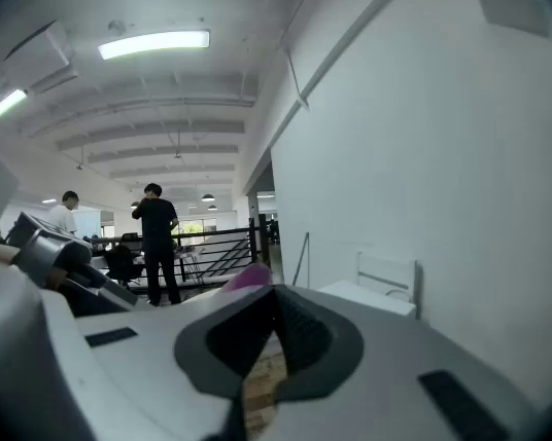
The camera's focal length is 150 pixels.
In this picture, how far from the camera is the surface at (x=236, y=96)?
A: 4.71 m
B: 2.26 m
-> B
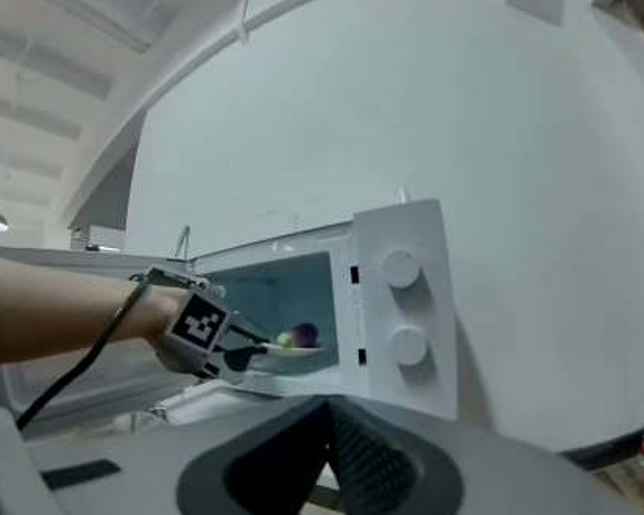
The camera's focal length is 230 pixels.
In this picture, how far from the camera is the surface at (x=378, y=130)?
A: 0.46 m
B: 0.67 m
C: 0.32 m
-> B
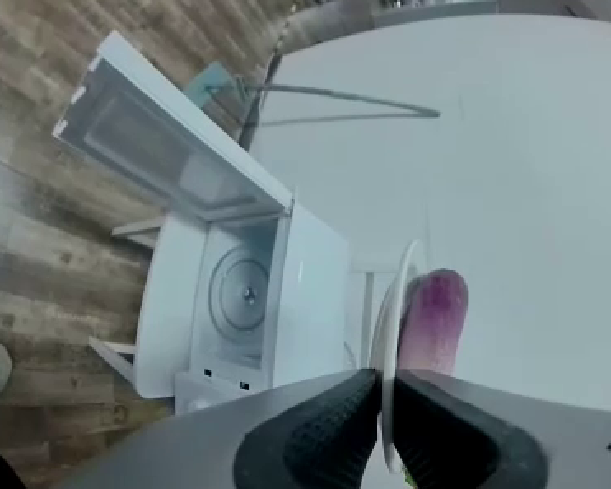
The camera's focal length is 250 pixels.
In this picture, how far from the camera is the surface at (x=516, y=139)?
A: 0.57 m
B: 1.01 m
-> A
